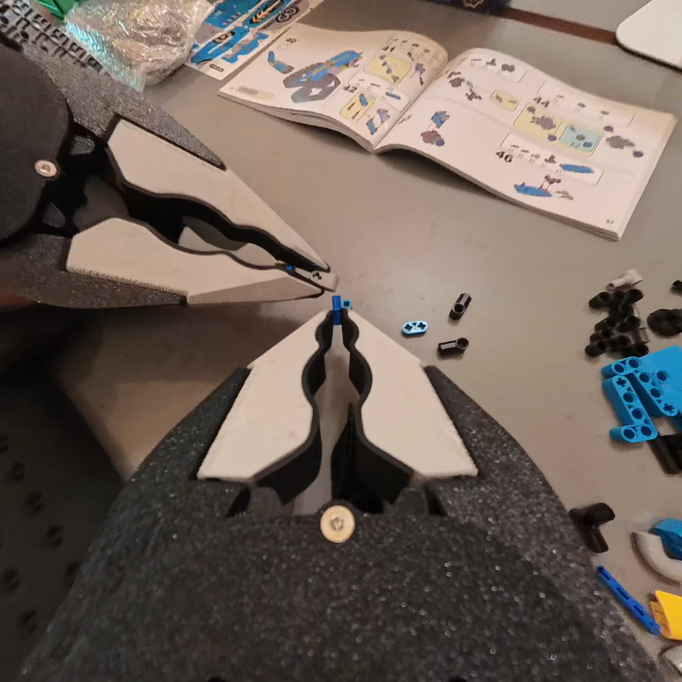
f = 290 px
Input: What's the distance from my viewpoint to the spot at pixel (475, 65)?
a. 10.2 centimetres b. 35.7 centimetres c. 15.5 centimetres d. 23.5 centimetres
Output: d.
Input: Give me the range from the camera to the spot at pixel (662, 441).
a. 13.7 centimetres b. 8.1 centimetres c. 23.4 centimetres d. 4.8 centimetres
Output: a.
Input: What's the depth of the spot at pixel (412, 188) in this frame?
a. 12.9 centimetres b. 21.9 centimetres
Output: b.
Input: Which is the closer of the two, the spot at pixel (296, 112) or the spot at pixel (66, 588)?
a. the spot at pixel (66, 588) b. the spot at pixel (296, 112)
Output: a.
